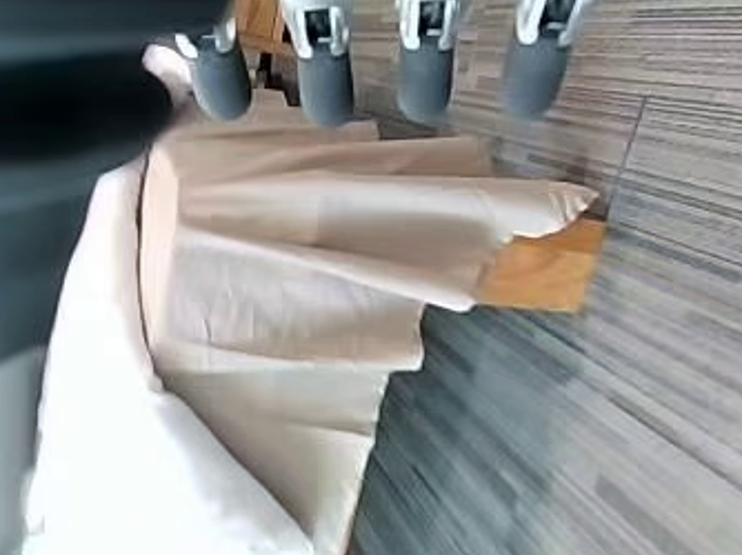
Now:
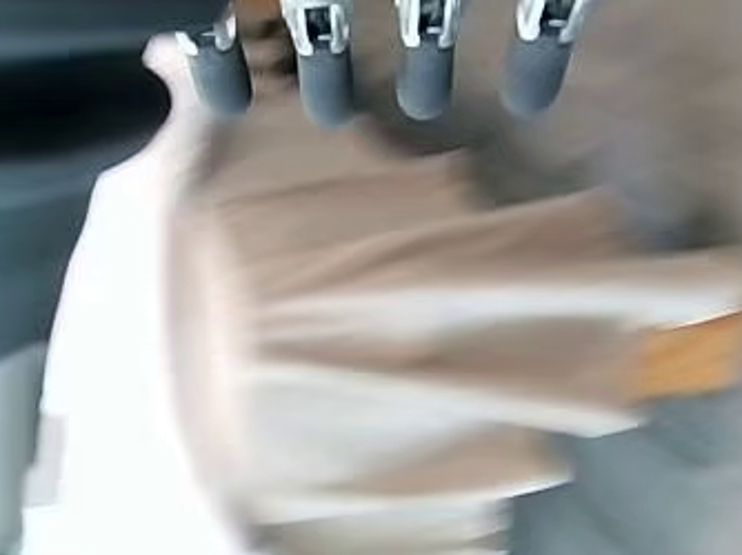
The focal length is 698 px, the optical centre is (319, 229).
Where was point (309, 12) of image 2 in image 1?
on the gripper
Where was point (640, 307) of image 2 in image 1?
[499, 214]
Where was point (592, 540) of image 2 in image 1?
[490, 465]
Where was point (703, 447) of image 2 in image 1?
[571, 362]
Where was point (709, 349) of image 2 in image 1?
[570, 270]
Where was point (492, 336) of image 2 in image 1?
[377, 227]
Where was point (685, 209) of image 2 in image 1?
[563, 167]
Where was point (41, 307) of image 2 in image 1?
on the gripper
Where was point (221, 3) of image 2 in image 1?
on the gripper
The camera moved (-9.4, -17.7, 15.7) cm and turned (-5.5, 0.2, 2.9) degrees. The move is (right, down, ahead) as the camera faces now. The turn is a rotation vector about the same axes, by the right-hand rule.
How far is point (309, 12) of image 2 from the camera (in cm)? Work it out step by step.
Same point in image 1: it moves with the camera, so can't triangulate
Depth by eye ≈ 15.0 cm
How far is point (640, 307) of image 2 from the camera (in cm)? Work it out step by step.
Same point in image 1: (499, 214)
Lens distortion: small
Without the rotation = (499, 214) rotated by (5.5, -0.2, -2.9) degrees = (495, 138)
Shift in y = 138 − 307 = -169 px
Pixels from centre = 138 − 229 = -91 px
Depth = (focal length × move down − pixels from centre × move ahead) / shift = (698 × (-17.7) − (-91) × 15.7) / (-169) = (-12354.6 − (-1428.7)) / (-169) = -10925.9 / (-169) = 64.7 cm
